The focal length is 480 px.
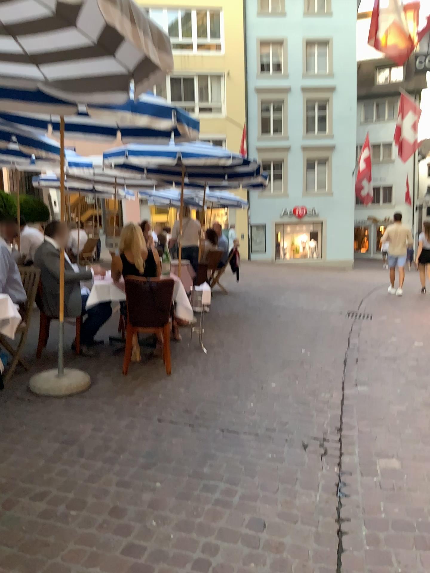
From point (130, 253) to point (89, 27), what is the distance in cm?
220

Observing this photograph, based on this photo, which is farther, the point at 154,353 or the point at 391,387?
the point at 154,353

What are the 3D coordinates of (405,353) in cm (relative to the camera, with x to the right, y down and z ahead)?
(178, 68, 444)

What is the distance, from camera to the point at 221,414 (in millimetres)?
3209

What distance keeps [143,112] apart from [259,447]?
6.89 ft

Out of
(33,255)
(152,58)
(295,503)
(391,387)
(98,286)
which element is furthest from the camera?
(98,286)

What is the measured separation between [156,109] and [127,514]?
2.21 m

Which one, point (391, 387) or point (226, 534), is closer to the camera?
point (226, 534)

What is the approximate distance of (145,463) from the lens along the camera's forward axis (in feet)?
8.42

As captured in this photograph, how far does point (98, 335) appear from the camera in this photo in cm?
459

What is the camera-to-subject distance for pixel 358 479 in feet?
8.05

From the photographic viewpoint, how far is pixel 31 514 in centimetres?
211

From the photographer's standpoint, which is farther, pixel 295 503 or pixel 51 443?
pixel 51 443

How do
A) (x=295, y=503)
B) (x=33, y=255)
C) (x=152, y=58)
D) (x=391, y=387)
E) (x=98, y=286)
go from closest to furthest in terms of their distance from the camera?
1. (x=152, y=58)
2. (x=295, y=503)
3. (x=391, y=387)
4. (x=33, y=255)
5. (x=98, y=286)

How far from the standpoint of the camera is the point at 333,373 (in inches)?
158

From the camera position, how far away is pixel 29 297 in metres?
4.17

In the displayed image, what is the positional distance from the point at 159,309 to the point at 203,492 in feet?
6.56

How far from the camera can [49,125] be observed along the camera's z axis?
4.14 metres

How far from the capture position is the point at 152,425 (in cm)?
302

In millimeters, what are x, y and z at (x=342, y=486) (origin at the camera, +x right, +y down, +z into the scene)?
(645, 1031, 2398)

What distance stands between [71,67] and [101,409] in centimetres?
211

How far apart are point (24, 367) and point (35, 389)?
68 centimetres

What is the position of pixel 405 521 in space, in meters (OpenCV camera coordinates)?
(0.84, 1.06, 2.11)
